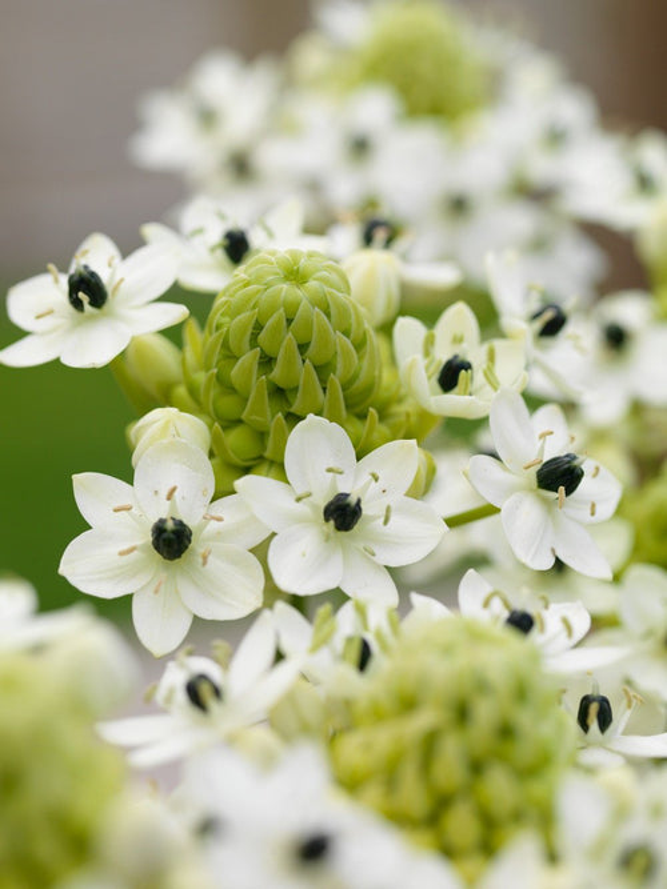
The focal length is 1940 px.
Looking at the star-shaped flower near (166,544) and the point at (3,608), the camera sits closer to the point at (3,608).
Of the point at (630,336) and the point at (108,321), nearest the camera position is the point at (108,321).
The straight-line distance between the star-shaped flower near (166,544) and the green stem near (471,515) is 4.2 centimeters.
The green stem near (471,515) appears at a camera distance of 24.6 centimeters.
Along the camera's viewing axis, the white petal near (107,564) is 23.0 centimeters out.
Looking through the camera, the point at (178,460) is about 22.8 centimeters away.
